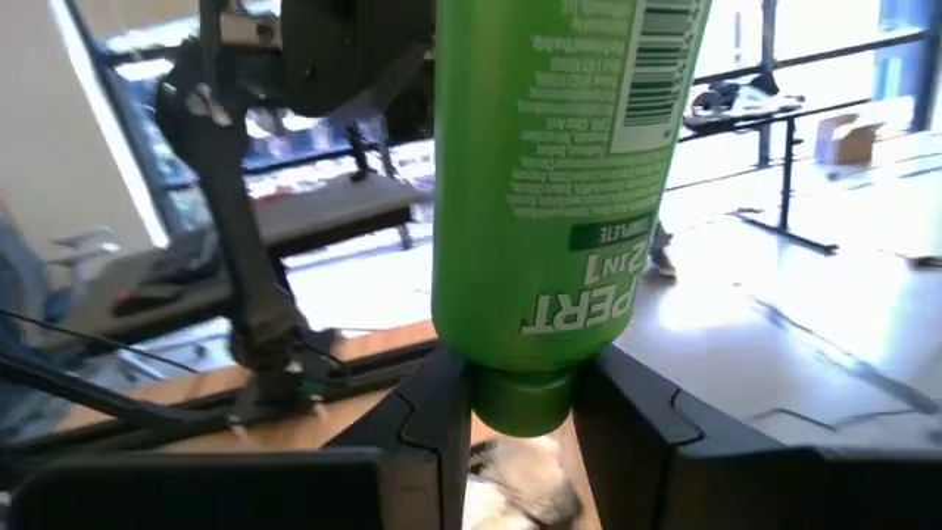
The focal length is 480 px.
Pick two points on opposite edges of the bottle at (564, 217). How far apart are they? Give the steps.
True size ≈ 3.6 cm
Endpoints: (434, 215), (656, 219)
Apparent size = √((656 − 434)² + (219 − 215)²) = 222 px
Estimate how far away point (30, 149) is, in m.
2.768
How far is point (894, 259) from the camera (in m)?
2.378
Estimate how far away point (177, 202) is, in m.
3.311
